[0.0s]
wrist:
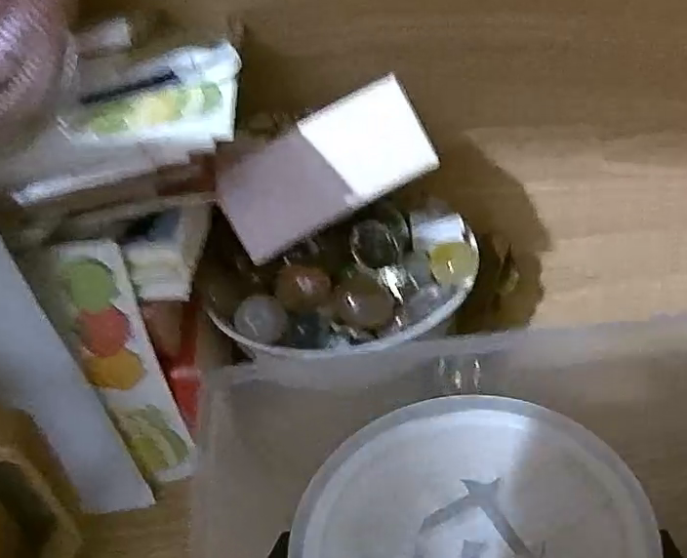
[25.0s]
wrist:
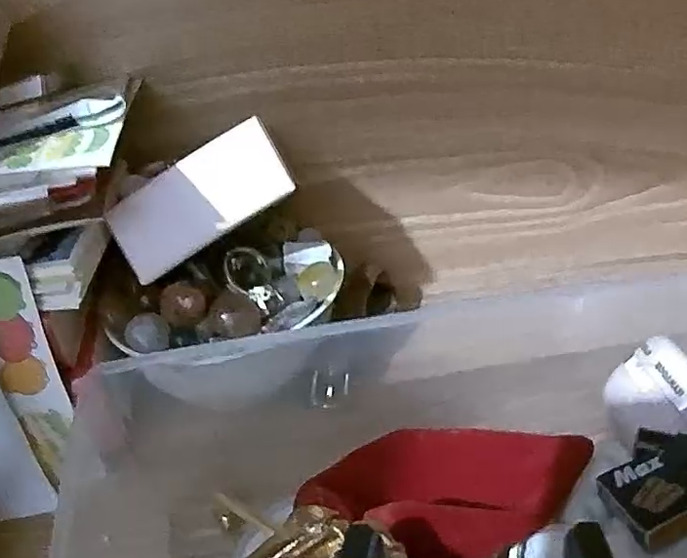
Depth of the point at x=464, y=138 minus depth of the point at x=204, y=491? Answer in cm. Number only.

8.8

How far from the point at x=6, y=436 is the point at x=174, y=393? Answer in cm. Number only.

8.1

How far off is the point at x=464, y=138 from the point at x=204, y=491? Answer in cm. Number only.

21.2

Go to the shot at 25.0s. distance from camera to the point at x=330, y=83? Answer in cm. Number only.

28.2

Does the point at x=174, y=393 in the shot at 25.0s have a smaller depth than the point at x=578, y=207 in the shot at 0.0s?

Yes.

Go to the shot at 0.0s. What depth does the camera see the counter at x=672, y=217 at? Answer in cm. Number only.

29.9

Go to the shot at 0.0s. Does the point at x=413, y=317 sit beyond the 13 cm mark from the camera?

Yes.

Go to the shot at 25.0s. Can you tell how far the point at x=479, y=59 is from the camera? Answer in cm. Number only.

28.6

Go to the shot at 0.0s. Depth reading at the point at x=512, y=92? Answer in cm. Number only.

25.7

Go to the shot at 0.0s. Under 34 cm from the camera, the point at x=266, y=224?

Yes.

